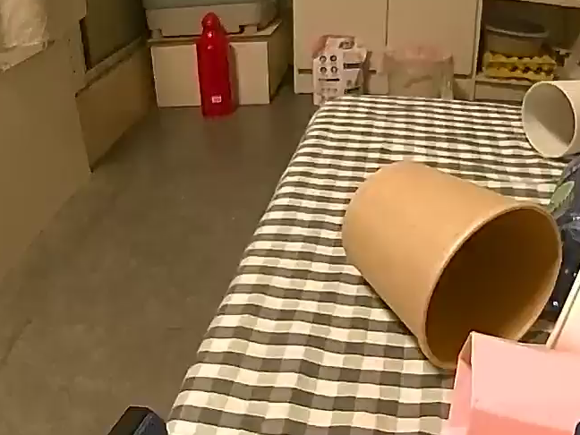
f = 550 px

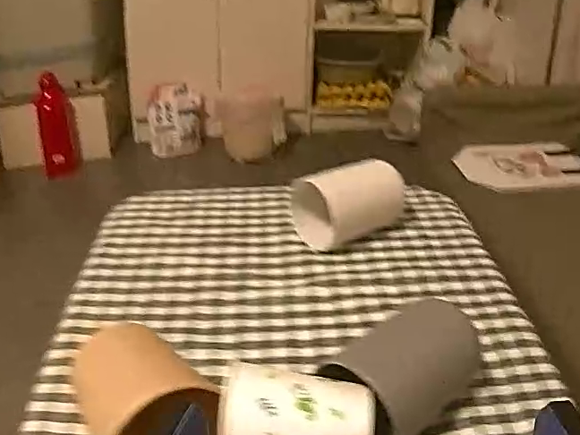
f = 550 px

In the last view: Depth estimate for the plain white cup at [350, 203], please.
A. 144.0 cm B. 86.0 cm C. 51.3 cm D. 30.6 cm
C
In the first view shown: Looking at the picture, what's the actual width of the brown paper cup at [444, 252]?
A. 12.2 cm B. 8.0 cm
B
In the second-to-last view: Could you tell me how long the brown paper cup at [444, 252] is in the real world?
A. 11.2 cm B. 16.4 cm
A
